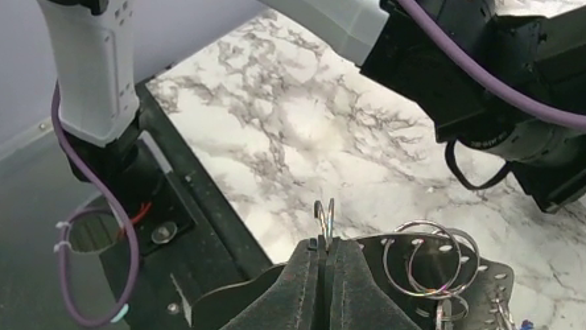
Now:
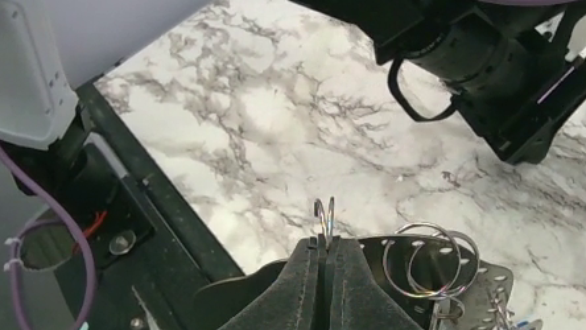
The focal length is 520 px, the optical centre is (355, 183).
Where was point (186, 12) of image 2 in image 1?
[236, 22]
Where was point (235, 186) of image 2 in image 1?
[273, 187]
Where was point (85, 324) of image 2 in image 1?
[125, 305]
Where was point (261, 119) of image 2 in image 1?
[301, 126]
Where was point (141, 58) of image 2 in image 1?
[191, 63]
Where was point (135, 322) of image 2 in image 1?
[172, 307]
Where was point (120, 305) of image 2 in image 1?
[159, 290]
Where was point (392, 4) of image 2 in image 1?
moved
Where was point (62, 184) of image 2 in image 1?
[115, 173]
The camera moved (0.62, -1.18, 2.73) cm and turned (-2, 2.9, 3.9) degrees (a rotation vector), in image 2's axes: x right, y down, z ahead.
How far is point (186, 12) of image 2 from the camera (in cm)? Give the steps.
Same point in image 1: (236, 22)
Lens distortion: small
Without the rotation = (236, 22) rotated by (2, -2.9, -3.9) degrees = (195, 9)
Disparity in x = 195 − 186 = 9 px, too small to triangulate
Depth by eye ≈ 85.5 cm
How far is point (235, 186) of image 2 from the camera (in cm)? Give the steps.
Same point in image 1: (273, 187)
Lens distortion: small
Without the rotation = (273, 187) rotated by (2, -2.9, -3.9) degrees = (246, 175)
Disparity in x = 246 − 235 = 11 px
Pixels from centre = 246 − 355 = -109 px
Depth = (focal length × move right − pixels from centre × move ahead) / disparity = (520 × 0.62 − (-109) × 2.73) / 11 = (322.4 − (-297.57)) / 11 = 619.97 / 11 = 56.4 cm
